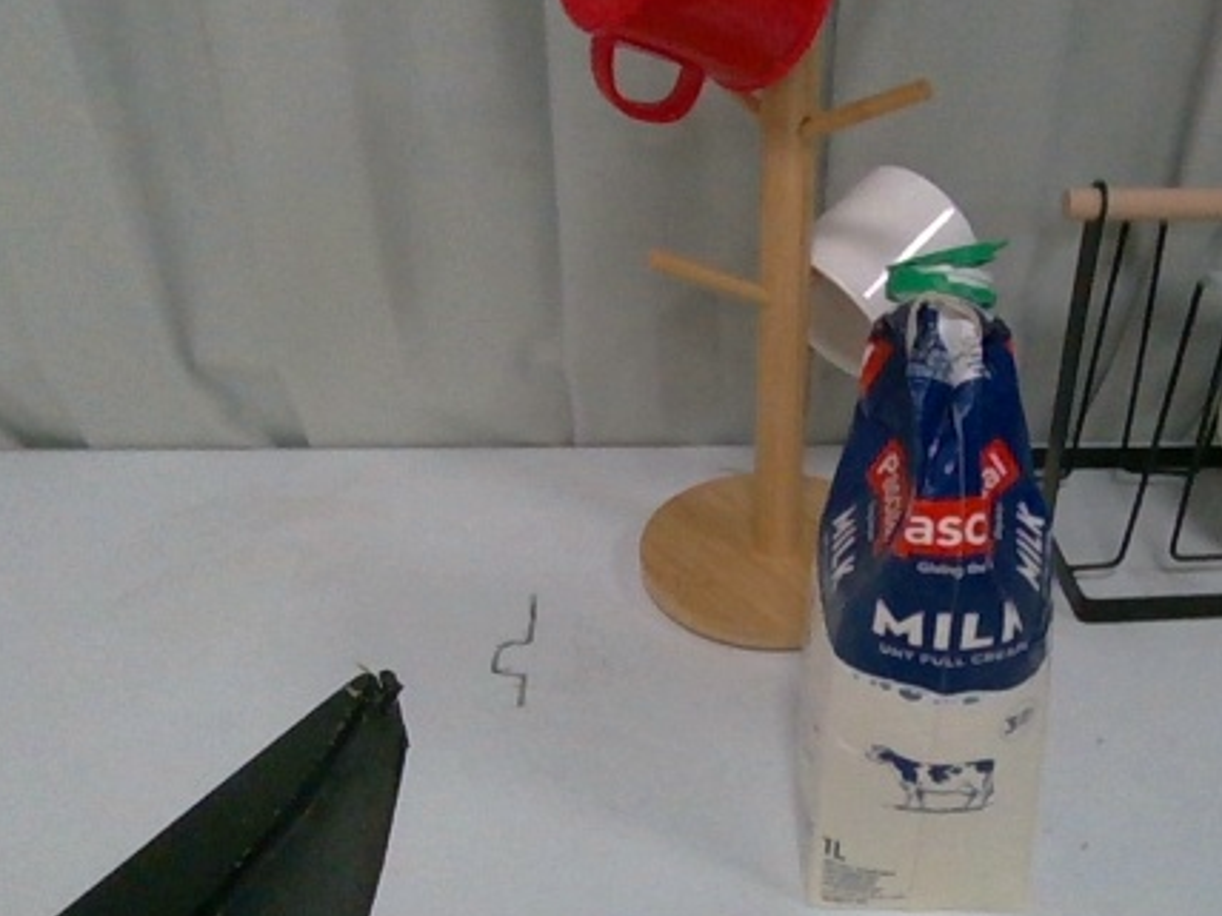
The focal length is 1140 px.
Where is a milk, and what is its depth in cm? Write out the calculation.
Pixel: (935, 603)
Endpoints: (818, 595), (1049, 611)
Span in pixels = √((1049 - 818)² + (611 - 595)²) = 232 px
True span ≈ 6.7 cm
Distance = focal length × true span / span in pixels = 1140 × 6.7 / 232 = 32.9 cm
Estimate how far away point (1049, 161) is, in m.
0.537
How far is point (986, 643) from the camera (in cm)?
30.6
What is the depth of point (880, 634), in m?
0.313
